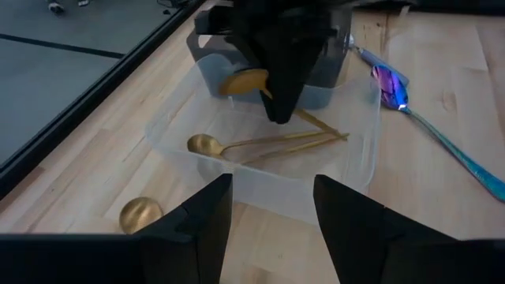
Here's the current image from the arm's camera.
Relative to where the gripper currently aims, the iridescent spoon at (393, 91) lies 16.7 centimetres right and 0.9 centimetres up.
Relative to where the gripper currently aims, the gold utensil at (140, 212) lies 12.1 centimetres left and 9.2 centimetres down.
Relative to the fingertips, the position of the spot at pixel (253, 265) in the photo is lower.
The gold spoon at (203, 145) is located 18.6 centimetres from the end effector's fingertips.
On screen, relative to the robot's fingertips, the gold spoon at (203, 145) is higher.
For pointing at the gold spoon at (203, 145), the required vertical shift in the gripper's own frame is down.
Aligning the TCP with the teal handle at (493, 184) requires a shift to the right.
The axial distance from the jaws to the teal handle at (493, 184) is 12.5 centimetres.
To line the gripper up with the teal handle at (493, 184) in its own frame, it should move 22.5 centimetres right and 6.7 centimetres down.
